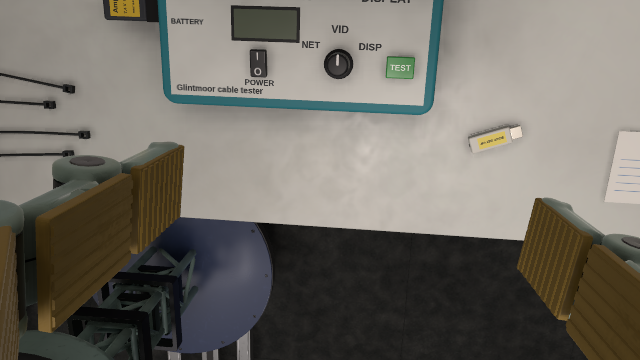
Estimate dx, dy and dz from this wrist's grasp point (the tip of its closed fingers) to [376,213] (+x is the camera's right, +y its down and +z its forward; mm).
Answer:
(50, 23, 354)

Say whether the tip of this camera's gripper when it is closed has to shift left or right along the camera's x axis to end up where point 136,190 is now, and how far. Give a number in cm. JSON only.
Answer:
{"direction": "left", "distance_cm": 7.6}

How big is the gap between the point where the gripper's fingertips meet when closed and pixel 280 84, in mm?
307

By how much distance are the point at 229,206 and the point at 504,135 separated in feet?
1.016

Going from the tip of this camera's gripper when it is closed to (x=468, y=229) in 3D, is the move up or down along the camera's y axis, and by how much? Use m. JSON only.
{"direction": "down", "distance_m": 0.041}

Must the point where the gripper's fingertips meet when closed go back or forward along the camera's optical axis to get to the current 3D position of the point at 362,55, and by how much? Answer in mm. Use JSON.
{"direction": "forward", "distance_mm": 267}

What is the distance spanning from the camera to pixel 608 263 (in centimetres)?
14.7

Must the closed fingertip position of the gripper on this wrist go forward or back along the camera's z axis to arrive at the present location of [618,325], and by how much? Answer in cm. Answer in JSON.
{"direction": "back", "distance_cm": 6.2}

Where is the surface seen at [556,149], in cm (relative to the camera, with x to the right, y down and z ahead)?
(24.6, -3.2, 51.3)

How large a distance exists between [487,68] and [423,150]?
104 mm

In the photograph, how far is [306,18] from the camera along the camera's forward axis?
46.1 centimetres

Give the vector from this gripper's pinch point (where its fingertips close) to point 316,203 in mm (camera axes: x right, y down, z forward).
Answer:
(-17, 12, 358)

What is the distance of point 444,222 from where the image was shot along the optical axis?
0.549m

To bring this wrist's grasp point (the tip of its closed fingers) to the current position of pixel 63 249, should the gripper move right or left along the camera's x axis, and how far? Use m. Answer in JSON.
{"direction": "left", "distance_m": 0.079}

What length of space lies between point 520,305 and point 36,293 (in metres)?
1.503

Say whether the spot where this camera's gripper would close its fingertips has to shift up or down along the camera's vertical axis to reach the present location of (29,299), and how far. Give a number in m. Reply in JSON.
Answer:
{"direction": "down", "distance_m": 0.018}

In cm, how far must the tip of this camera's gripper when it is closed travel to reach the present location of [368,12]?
30.7

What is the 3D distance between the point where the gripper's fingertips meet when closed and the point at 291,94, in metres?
0.304

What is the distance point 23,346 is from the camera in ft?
2.271

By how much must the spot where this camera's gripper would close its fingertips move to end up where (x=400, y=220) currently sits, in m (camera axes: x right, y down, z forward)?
(0.077, 0.031, 0.354)
